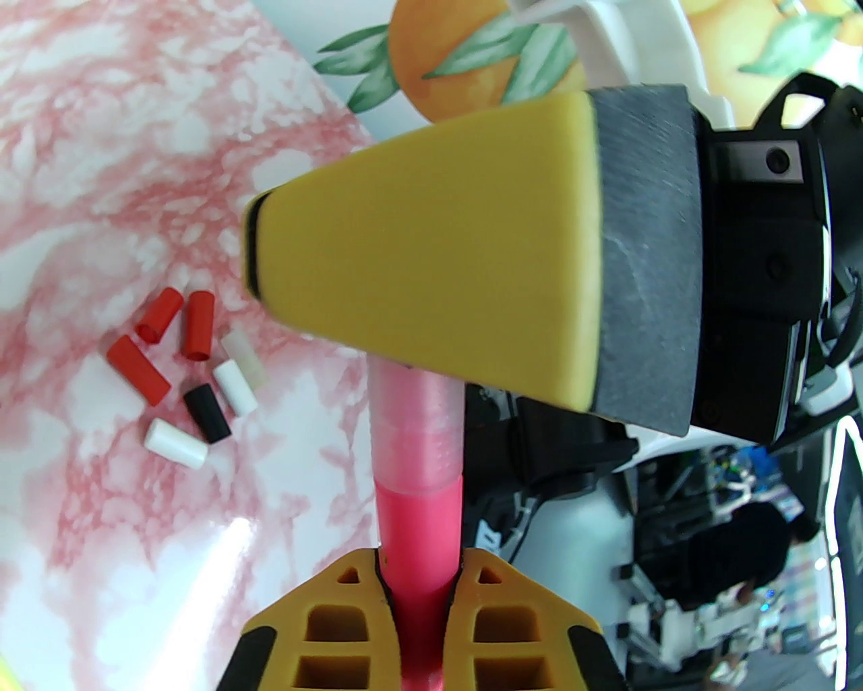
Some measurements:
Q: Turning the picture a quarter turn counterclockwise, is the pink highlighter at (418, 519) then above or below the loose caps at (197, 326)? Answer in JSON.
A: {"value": "above"}
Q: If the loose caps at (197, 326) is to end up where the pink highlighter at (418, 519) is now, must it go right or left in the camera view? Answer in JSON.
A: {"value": "right"}
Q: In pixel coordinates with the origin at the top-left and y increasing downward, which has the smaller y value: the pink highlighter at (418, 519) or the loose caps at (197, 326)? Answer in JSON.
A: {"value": "the loose caps"}
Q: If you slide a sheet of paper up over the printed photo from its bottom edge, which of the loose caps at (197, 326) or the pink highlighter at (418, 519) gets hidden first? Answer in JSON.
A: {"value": "the pink highlighter"}
